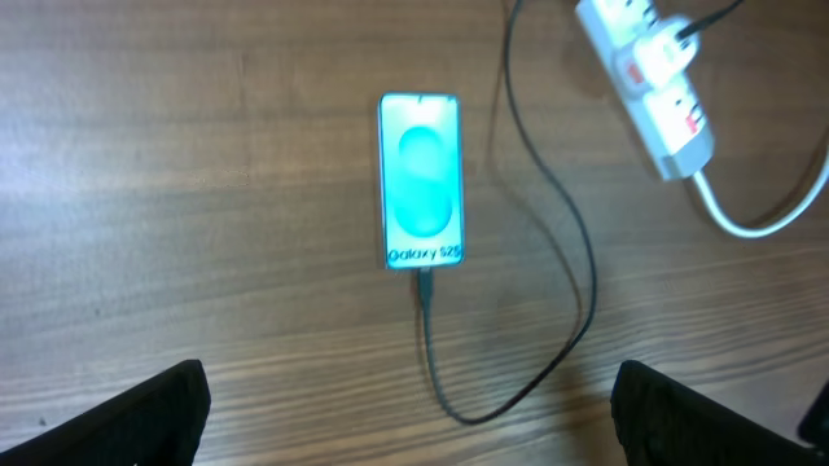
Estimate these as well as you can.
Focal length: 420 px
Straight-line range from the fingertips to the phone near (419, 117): two hundred ninety millimetres.
